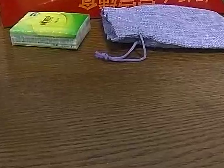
how long is the thing, the green tissue pack near (50, 30)
[A] 0.03 m [B] 0.07 m [C] 0.02 m
[B]

